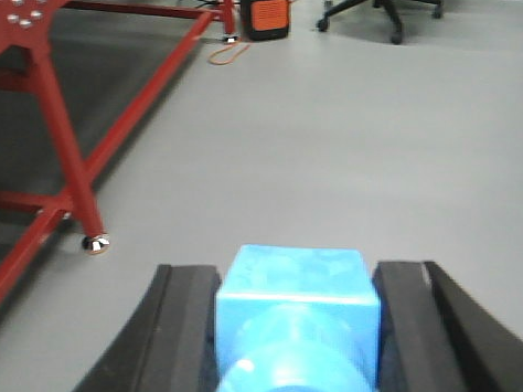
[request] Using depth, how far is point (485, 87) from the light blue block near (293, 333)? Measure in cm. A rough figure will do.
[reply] I'd say 232 cm.
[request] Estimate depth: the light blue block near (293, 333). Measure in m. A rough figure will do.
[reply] Somewhere near 0.10 m.
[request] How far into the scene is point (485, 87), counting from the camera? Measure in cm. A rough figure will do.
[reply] 218 cm.
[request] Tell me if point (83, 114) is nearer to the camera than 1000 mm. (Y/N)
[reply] N.
